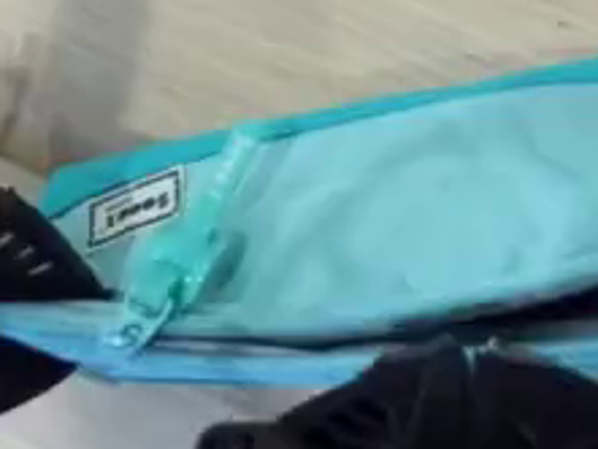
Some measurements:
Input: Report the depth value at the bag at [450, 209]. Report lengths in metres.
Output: 0.267 metres
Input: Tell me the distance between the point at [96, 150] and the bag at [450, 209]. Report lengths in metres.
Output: 0.153 metres
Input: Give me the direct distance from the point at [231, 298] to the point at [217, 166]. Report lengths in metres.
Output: 0.053 metres
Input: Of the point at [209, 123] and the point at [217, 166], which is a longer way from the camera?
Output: The point at [209, 123]
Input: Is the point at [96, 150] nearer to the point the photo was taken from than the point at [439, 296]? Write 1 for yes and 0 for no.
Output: 0
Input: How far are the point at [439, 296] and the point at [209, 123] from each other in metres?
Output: 0.137 metres
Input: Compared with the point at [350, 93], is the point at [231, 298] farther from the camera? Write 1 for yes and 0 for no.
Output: 0
